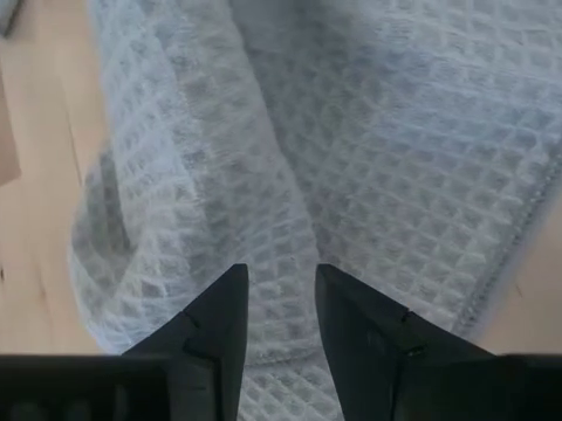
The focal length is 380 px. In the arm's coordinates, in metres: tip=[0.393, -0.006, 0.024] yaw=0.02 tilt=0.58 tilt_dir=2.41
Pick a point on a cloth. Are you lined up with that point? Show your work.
Cloth: at (349, 132)
Spot straight below the gripper: (297, 272)
Error right in the picture ≈ 0.014 m
Error up in the picture ≈ 0.048 m
Picture right, in the arm's axes = (cos(yaw), sin(yaw)) = (cos(0.02), sin(0.02)) = (1.000, 0.020)
Picture up, in the arm's axes = (-sin(yaw), cos(yaw)) = (-0.020, 1.000)
Move = error right × picture right + error up × picture up = 0.014 × (1.000, 0.020) + 0.048 × (-0.020, 1.000) = (0.013, 0.048) m
New position = tip + move = (0.393, -0.006) + (0.013, 0.048) = (0.406, 0.042) m
Length of the move = √(0.013² + 0.048²) = 0.050 m
Lined up (within 0.02 m)? 0.050 ≥ 0.02, so no
